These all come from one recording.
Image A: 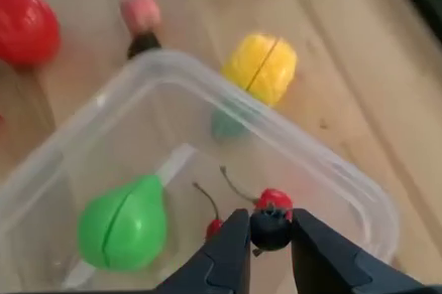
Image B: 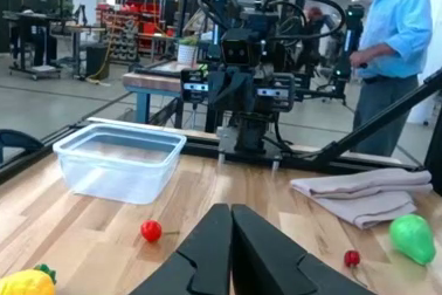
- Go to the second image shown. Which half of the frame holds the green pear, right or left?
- Right.
